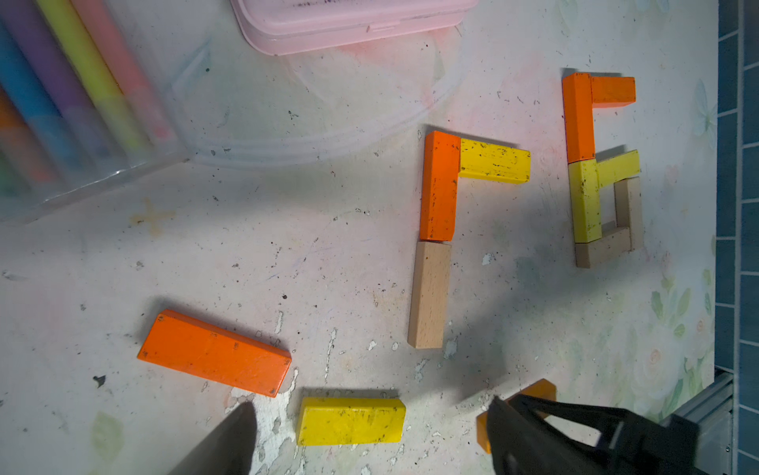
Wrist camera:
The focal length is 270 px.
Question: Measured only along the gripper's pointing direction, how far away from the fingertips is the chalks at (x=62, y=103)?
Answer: 10.0 cm

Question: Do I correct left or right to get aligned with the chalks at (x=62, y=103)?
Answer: left

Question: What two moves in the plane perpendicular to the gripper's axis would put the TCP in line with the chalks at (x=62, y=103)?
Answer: 16.7 cm left, 9.1 cm up

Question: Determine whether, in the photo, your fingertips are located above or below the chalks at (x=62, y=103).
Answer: below

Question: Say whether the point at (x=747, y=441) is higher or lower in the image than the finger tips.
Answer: lower

